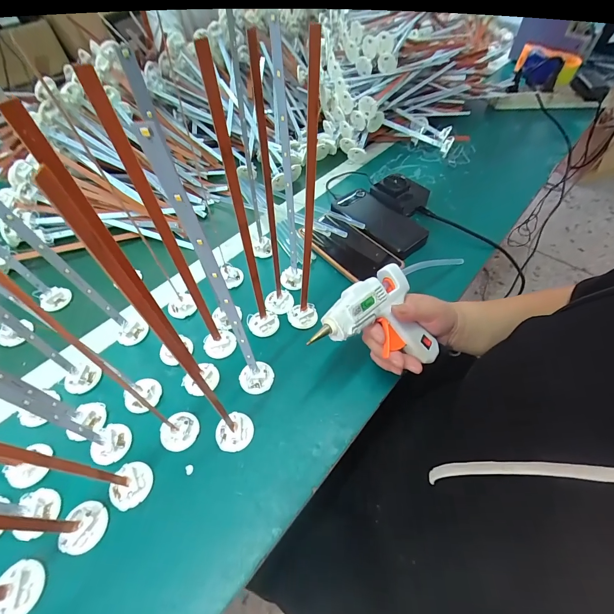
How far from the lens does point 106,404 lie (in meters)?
0.350

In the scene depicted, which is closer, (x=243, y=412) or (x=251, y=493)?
(x=251, y=493)

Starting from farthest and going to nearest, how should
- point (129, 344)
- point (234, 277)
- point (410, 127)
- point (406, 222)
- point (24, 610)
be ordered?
point (410, 127) > point (406, 222) > point (234, 277) > point (129, 344) > point (24, 610)

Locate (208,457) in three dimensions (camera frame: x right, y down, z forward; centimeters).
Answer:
(-10.1, 15.4, 32.3)

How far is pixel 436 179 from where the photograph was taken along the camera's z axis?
599 mm

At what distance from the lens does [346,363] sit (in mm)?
384

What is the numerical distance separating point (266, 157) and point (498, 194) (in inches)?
22.19

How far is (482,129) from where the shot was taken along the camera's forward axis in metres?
0.687

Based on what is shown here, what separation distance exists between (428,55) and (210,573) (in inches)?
35.63

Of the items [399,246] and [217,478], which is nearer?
[217,478]

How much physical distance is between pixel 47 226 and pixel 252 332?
389 mm

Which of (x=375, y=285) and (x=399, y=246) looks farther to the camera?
(x=399, y=246)

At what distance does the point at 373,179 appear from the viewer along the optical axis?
603 millimetres

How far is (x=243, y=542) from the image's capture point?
0.925ft

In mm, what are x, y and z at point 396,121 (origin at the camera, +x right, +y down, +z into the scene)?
(187, -388, 659)

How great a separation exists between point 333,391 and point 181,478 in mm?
179

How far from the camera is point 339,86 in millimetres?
595

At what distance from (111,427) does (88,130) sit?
48.5 cm

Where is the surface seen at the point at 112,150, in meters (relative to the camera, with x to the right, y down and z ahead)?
(-0.320, -0.258, 0.517)

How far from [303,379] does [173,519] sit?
7.21 inches

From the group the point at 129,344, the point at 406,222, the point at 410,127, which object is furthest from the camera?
the point at 410,127

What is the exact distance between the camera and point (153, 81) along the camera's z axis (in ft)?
1.943

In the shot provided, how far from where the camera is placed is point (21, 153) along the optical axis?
22.72 inches
